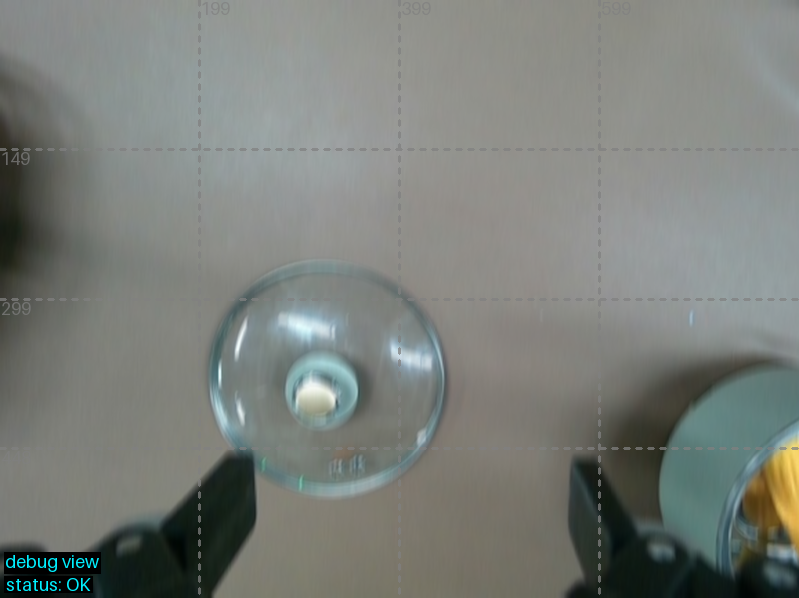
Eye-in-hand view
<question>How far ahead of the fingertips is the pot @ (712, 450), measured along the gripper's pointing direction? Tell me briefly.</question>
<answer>0.306 m in the pointing direction.</answer>
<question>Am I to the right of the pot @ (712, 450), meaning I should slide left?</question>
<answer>no</answer>
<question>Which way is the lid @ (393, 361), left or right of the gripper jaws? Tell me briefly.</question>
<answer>Looks like left.</answer>
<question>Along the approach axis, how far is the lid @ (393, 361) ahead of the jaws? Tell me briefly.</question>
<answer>Approx. 0.385 m.</answer>
